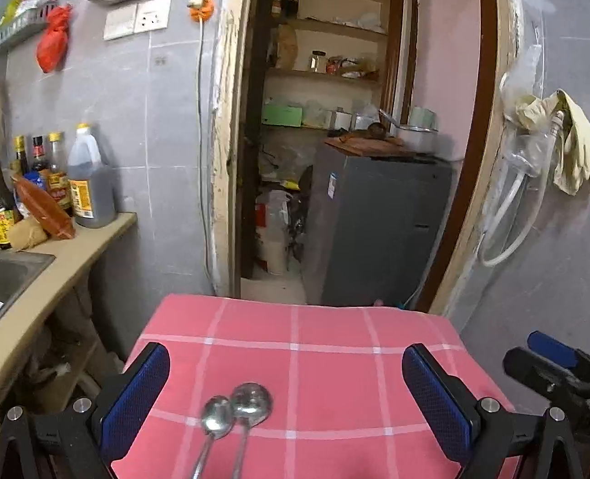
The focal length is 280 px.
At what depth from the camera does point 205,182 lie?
0.62 meters

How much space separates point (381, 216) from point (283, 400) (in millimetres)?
913

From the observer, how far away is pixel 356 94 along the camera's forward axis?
1723 mm

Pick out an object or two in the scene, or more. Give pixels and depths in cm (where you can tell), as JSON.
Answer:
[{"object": "grey cabinet", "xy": [377, 226], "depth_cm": 107.9}, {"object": "pink checked tablecloth", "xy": [336, 367], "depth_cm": 29.2}, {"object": "hose", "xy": [543, 176]}]

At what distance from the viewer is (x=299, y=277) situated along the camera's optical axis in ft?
5.71

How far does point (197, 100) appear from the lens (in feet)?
1.73

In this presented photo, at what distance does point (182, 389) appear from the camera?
25.2cm

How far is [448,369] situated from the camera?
28.8 cm

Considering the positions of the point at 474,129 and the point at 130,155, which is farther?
the point at 474,129

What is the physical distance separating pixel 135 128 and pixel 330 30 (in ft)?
5.33

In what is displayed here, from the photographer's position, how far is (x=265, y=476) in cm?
18.5

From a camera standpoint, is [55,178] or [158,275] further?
[158,275]

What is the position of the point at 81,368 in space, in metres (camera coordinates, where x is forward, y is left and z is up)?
(0.567, 0.613, -0.354)

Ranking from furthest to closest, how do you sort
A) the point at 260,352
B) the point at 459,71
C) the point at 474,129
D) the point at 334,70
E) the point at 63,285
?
the point at 334,70 → the point at 459,71 → the point at 474,129 → the point at 63,285 → the point at 260,352

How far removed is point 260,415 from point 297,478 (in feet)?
0.25

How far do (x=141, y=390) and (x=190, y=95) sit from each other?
0.60m

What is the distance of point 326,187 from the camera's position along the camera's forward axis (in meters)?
1.18

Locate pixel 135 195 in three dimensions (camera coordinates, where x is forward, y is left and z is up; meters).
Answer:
(0.614, 0.394, 0.119)
